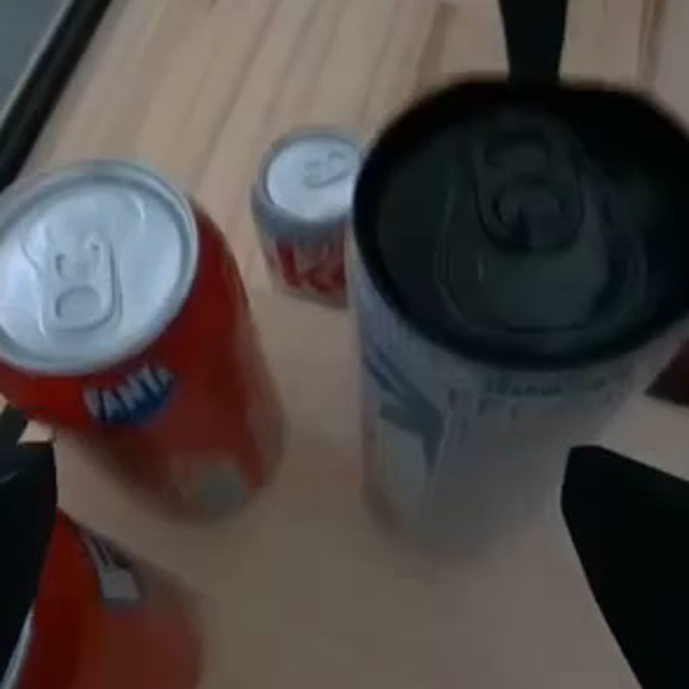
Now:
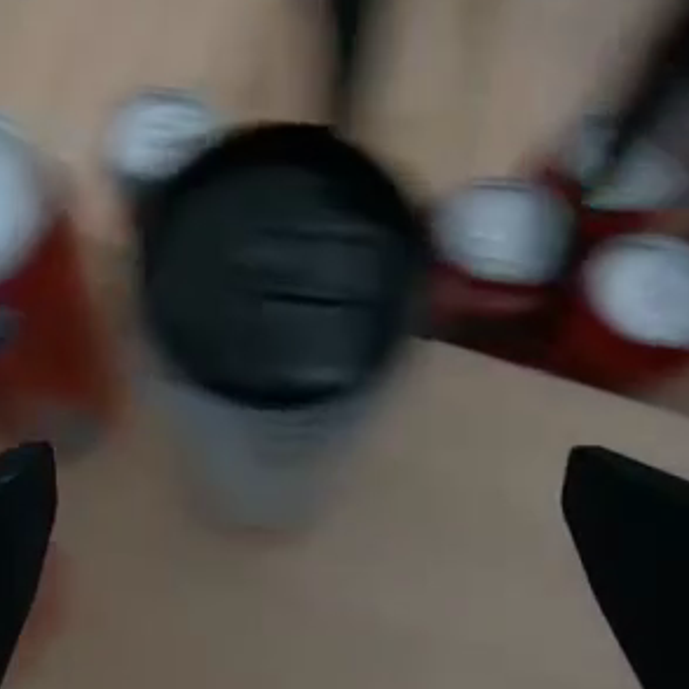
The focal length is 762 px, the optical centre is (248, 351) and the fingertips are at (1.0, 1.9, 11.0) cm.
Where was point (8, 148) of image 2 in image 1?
[166, 201]
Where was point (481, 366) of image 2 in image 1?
[685, 417]
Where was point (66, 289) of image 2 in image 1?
[226, 346]
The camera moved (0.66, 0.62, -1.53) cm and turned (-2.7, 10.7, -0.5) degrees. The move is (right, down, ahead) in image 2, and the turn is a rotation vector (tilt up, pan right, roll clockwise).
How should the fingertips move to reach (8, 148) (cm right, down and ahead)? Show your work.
Match in image 1: (166, 201)
Lens distortion: small
Without the rotation = (166, 201) rotated by (2.7, -10.7, 0.5) degrees = (17, 155)
Shift in x = 17 − 8 = 9 px, too small to triangulate
Depth ≈ 17.6 cm
Right of the camera = (x − centre x) × depth ÷ focal length = (8 − 248) × 17.6 ÷ 762 = -5.5 cm
Down from the camera = (y − centre y) × depth ÷ focal length = (148 − 351) × 17.6 ÷ 762 = -4.7 cm
From the fingertips = (right, down, depth) − fingertips = (-5.5, -4.7, 17.6) − (1.0, 1.9, 11.0) = (-6.5, -6.6, 6.6) cm
If I closed now, would that point be between the fingertips? no
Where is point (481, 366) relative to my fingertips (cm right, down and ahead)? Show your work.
Match in image 1: (685, 417)
Lens distortion: small, but the point shifts too little to triangulate reliably
Depth ≈ 28.8 cm
Right of the camera = (x − centre x) × depth ÷ focal length = (481 − 248) × 28.8 ÷ 762 = 8.8 cm
Down from the camera = (y − centre y) × depth ÷ focal length = (366 − 351) × 28.8 ÷ 762 = 0.6 cm
From the fingertips = (right, down, depth) − fingertips = (8.8, 0.6, 28.8) − (1.0, 1.9, 11.0) = (7.8, -1.3, 17.8) cm
If I closed now, would that point be between the fingertips? no
